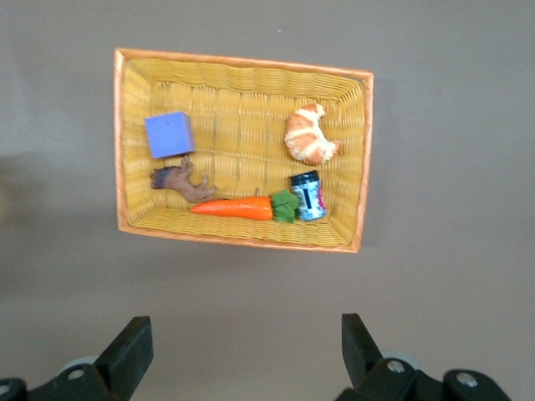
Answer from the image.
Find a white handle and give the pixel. The camera can't see the white handle from here.
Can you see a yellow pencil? No.
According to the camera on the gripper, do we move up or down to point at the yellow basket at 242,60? Up.
